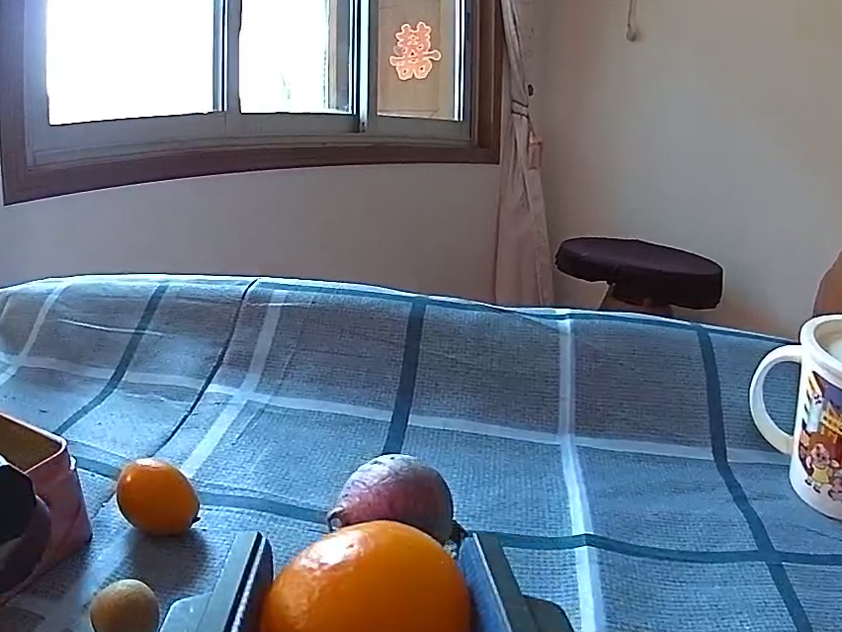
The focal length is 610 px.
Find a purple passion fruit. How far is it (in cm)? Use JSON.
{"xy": [394, 493], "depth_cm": 24.1}
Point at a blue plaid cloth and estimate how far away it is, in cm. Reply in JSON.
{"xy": [650, 599], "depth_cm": 23.3}
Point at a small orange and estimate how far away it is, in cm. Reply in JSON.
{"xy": [155, 496], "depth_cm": 26.8}
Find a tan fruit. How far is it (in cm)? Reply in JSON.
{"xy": [124, 611], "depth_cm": 20.3}
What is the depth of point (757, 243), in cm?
193.0
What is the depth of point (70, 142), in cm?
116.5
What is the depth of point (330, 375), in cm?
41.1
